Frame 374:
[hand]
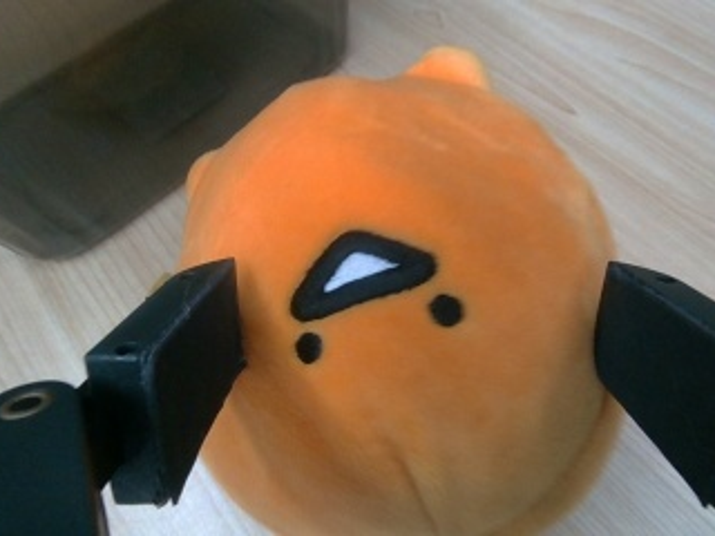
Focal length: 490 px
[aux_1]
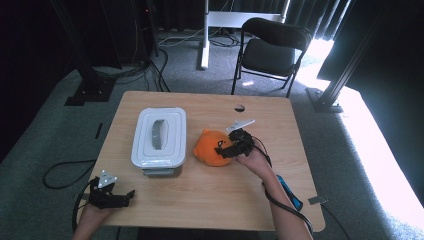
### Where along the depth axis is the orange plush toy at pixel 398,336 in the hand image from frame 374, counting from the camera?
94 millimeters.

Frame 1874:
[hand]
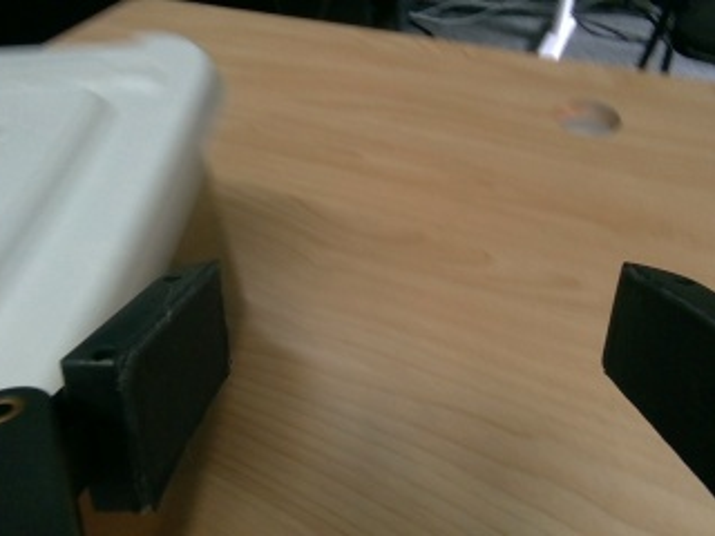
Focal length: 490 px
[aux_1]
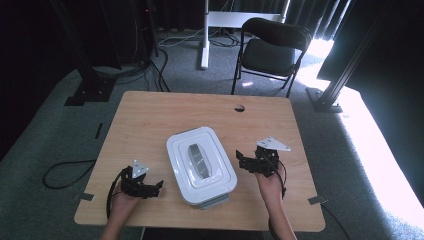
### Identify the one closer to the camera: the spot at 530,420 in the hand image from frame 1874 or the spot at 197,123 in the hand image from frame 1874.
The spot at 197,123 in the hand image from frame 1874.

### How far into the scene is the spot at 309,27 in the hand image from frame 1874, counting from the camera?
505 millimeters.

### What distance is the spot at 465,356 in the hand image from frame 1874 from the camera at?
245 millimeters.

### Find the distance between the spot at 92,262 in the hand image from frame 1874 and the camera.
131 millimeters.

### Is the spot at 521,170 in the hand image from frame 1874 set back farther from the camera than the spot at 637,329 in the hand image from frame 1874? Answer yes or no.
Yes.

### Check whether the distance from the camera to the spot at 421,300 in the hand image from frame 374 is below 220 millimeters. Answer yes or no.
Yes.

